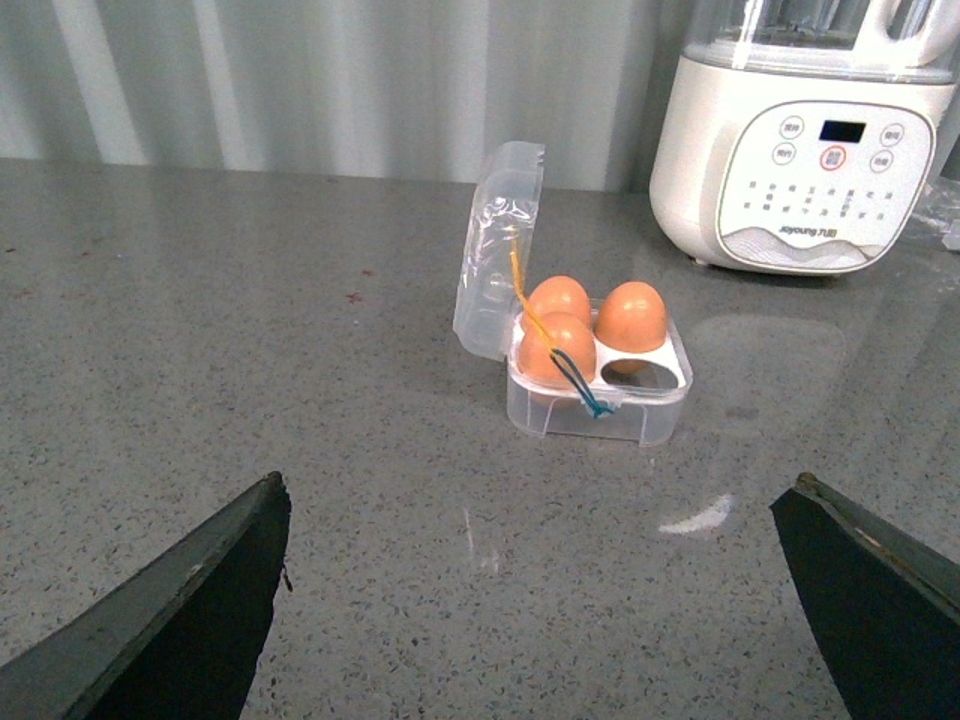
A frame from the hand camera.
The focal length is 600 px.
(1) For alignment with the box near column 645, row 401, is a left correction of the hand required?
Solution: no
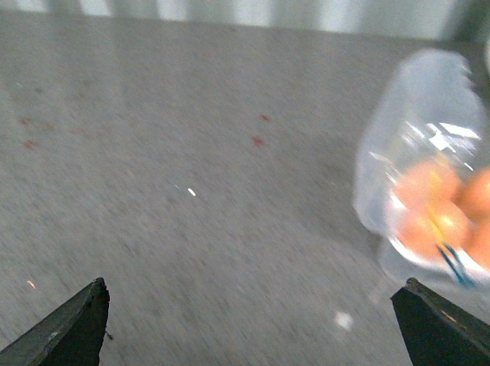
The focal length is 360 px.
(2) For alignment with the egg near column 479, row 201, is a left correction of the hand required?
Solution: no
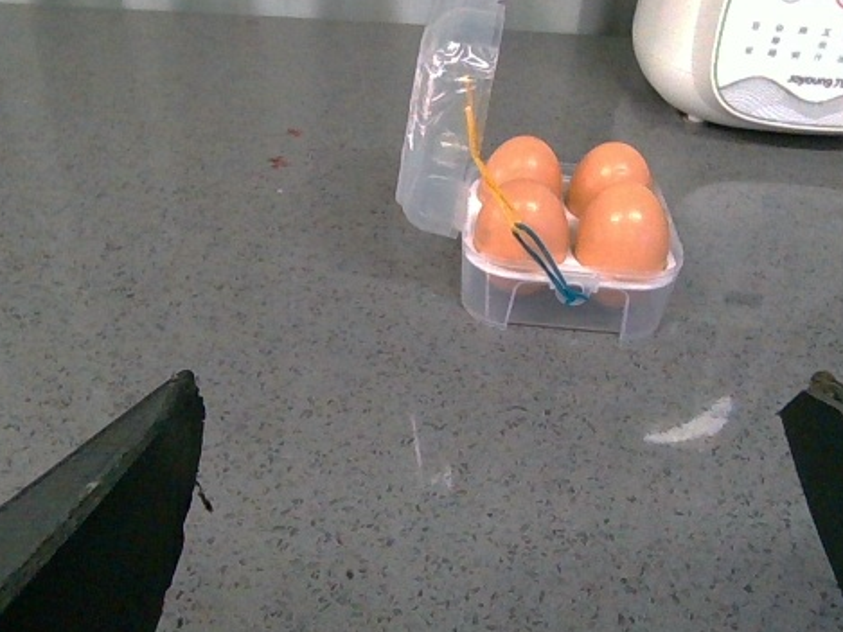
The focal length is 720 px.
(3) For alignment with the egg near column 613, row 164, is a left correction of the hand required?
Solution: no
